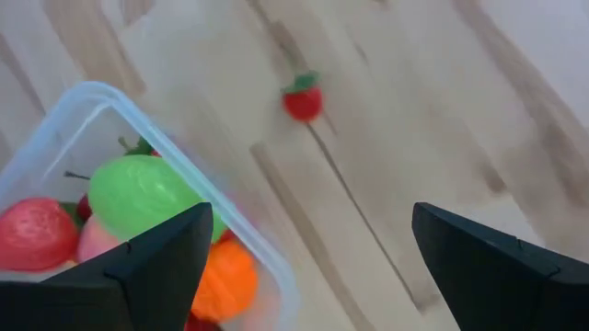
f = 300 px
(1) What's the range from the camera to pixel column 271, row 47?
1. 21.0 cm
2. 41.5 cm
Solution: 1
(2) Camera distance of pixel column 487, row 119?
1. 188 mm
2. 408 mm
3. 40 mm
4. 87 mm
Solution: 1
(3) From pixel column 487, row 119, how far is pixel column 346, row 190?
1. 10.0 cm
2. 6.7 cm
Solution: 1
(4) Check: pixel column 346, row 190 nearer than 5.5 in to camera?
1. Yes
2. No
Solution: 2
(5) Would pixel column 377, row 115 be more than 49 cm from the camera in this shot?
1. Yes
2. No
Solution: 2
